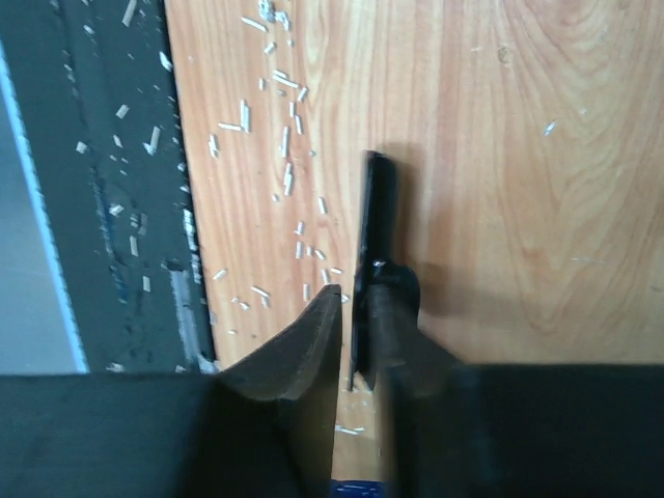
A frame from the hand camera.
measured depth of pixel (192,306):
24.9 cm
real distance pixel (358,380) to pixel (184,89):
15.7 cm
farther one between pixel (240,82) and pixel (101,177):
pixel (101,177)
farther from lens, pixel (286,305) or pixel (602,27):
pixel (286,305)
